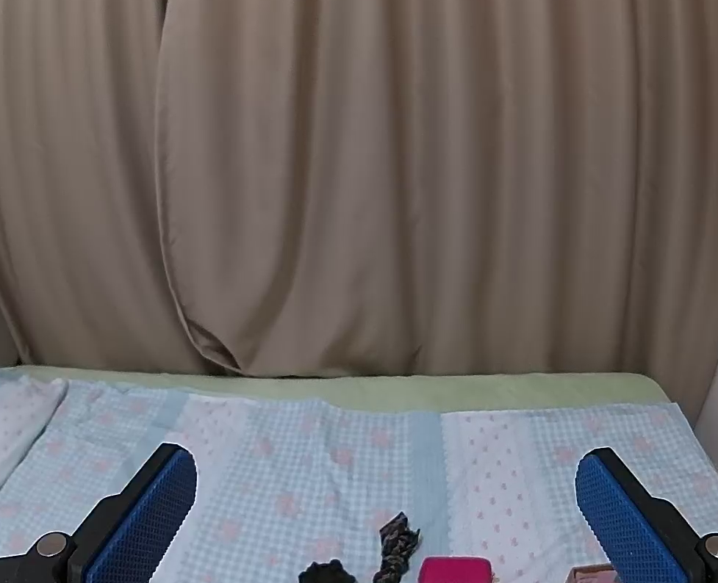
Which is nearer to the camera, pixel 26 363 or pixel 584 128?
pixel 584 128

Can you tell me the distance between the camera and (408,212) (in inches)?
35.43

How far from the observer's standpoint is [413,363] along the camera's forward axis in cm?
104.1

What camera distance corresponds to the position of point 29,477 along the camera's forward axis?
775mm

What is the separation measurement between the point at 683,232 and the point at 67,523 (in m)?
1.43

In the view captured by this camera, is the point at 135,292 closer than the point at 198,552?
No

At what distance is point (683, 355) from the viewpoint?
877 mm

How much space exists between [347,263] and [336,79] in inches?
14.57

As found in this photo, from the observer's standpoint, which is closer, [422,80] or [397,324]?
[422,80]

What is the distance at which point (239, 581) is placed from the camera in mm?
592

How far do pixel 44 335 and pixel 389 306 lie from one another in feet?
3.08

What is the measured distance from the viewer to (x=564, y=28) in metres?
0.73

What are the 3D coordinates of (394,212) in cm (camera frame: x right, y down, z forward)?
(6.8, -15.7, 88.4)

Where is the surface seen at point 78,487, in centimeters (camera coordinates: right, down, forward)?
(-61.2, 39.6, 76.4)

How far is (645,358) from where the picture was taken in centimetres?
95.2

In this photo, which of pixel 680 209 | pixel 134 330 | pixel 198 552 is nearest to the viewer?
pixel 198 552

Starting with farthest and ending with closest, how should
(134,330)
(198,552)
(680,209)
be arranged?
1. (134,330)
2. (680,209)
3. (198,552)

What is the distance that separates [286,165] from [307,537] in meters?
0.67

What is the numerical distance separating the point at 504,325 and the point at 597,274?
9.69 inches

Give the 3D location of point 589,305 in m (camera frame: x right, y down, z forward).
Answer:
(0.524, 0.021, 0.935)

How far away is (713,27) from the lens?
25.13 inches

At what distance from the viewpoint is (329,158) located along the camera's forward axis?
2.804 ft

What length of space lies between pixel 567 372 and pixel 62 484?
1.22 m
